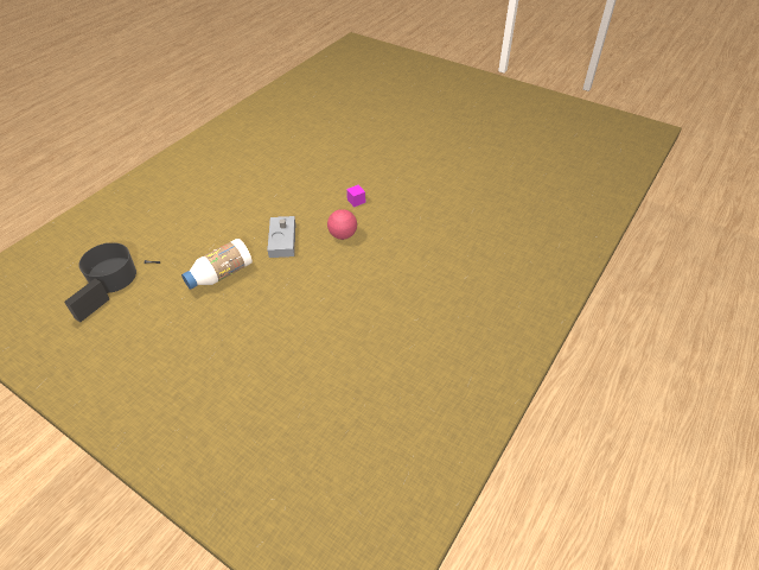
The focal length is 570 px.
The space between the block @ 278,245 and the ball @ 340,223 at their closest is 64 mm.
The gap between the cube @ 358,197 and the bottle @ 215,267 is 246 mm.
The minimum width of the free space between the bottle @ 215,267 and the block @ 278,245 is 36 mm.
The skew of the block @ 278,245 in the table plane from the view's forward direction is 4 deg.
